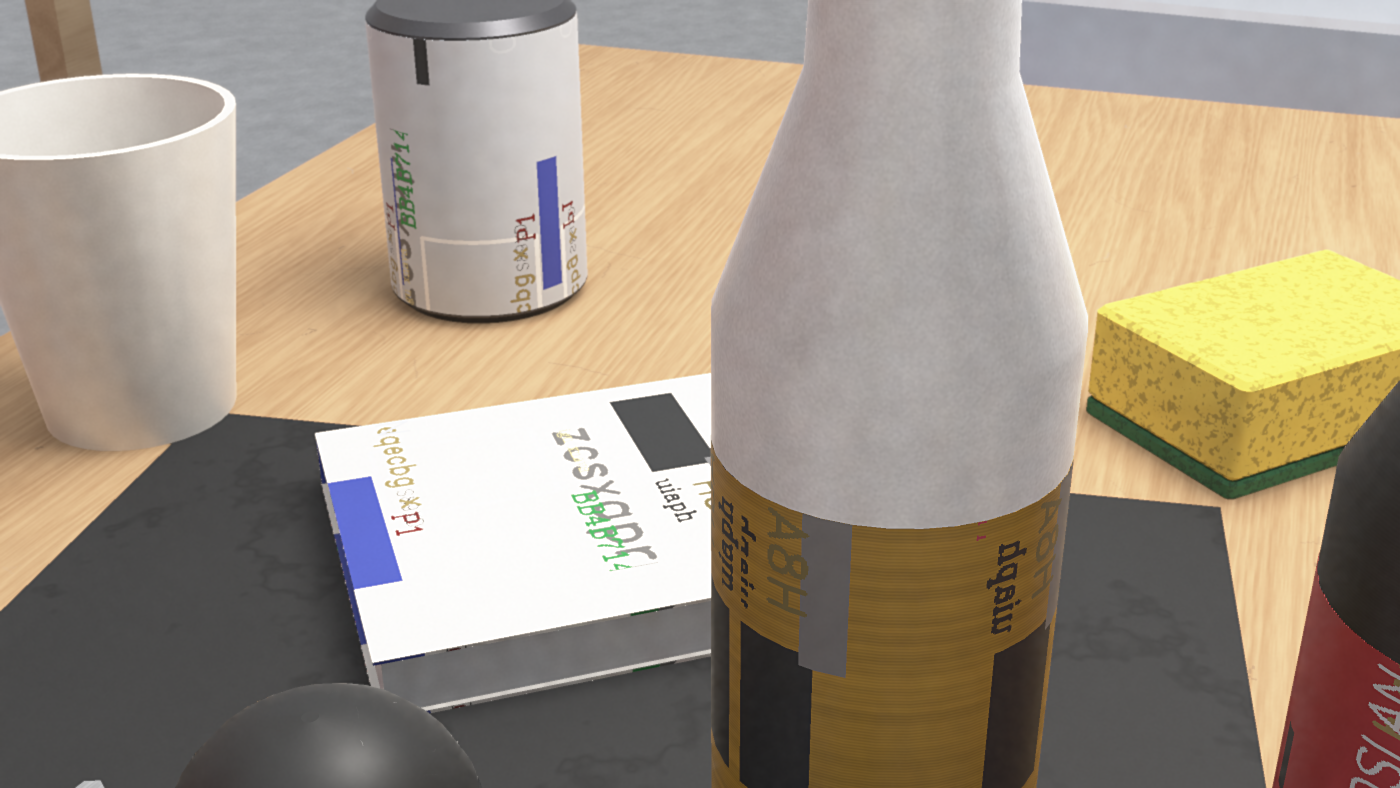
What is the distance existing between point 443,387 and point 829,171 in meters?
0.328

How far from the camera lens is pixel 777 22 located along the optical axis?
3.674 m

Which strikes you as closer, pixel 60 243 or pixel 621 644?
pixel 621 644

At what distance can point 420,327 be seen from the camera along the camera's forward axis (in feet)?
1.921

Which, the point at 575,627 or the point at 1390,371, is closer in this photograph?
the point at 575,627

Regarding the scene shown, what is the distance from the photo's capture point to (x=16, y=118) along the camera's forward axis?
508 mm

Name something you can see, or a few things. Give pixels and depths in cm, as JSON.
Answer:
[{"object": "cup", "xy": [121, 254], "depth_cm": 46.8}, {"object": "can", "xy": [480, 154], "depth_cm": 55.5}]

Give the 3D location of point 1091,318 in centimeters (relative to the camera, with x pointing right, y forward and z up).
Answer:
(14.3, 58.9, 2.8)

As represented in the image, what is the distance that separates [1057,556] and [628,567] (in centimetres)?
16.7

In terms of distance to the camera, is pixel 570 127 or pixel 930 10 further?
pixel 570 127

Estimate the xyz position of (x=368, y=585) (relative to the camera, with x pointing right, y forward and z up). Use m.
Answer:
(-0.083, 0.404, -0.048)

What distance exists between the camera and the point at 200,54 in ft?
11.339

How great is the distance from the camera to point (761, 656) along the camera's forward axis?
26.5 cm

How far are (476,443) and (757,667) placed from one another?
218 millimetres

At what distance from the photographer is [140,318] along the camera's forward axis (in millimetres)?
481

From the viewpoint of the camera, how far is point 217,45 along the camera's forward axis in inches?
138.63

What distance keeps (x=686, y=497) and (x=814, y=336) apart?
210mm

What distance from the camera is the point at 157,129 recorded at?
0.525 meters
